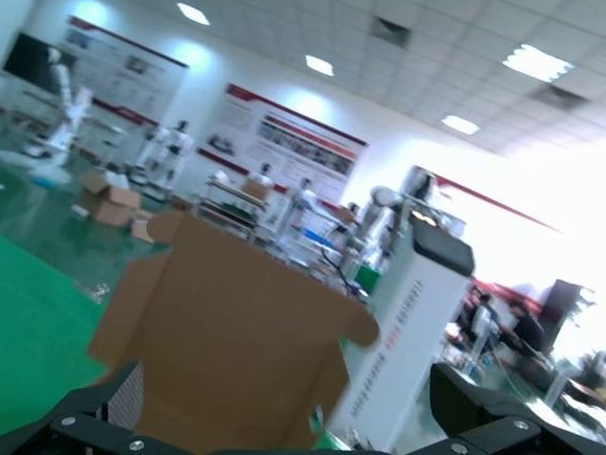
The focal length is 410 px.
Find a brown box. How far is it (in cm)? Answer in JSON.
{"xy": [239, 340], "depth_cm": 49.5}
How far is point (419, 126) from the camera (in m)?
6.366
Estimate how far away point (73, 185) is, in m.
4.614
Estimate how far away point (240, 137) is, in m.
6.380
